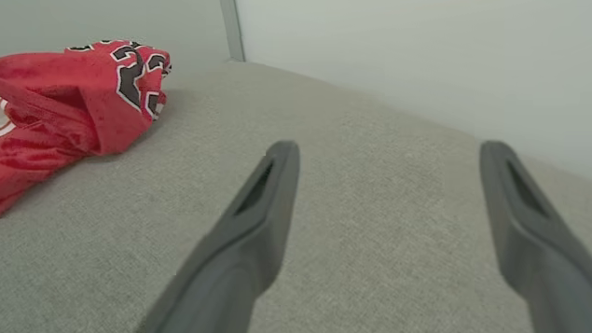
Is it the spot at (199, 98) or the spot at (41, 77) that's farther from the camera?
a) the spot at (41, 77)
b) the spot at (199, 98)
b)

which is deeper the spot at (355, 0) or the spot at (111, 259)
a) the spot at (111, 259)
b) the spot at (355, 0)
b)

Now find how far the spot at (223, 32) is from the spot at (41, 77).
a) 54.4 cm
b) 16.8 cm
c) 30.3 cm
d) 9.4 cm
a)

Any idea how far the spot at (158, 245) is from the spot at (111, 259)?
a) 3.2 cm
b) 4.7 cm
a)

Now determine: the spot at (158, 245) or the spot at (223, 32), which is farther from the camera?
a) the spot at (223, 32)
b) the spot at (158, 245)
a)

Is it more than 19 cm from the camera to the spot at (396, 286)?
a) No
b) Yes
b)

